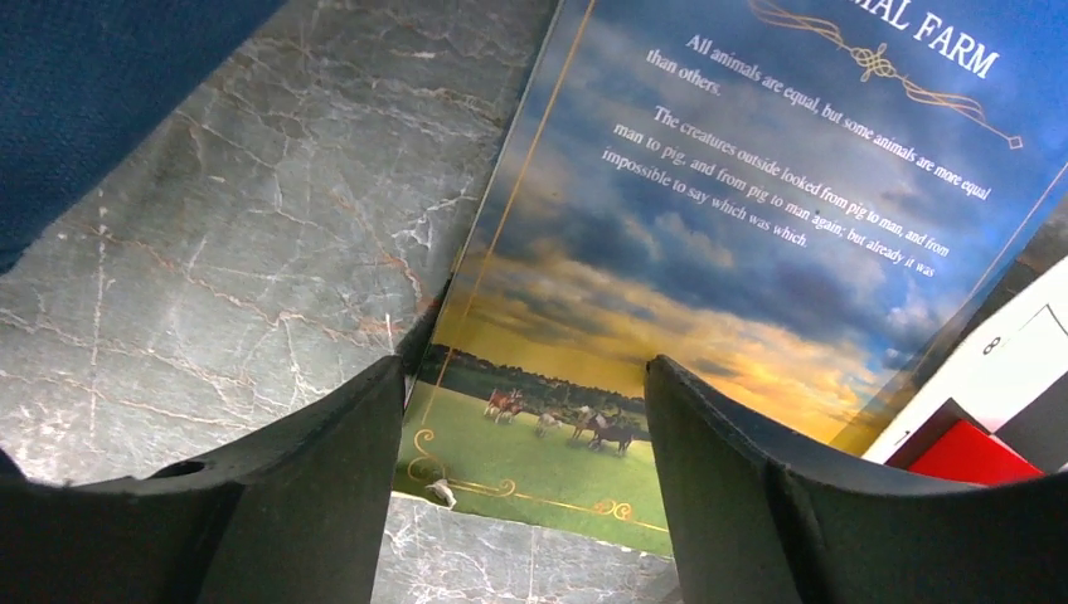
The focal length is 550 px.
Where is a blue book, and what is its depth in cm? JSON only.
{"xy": [780, 183], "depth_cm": 13.9}
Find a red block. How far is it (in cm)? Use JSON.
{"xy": [969, 458], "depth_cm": 17.2}
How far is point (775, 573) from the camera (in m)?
0.071
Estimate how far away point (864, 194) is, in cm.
14.2
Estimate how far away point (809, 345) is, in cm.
15.6
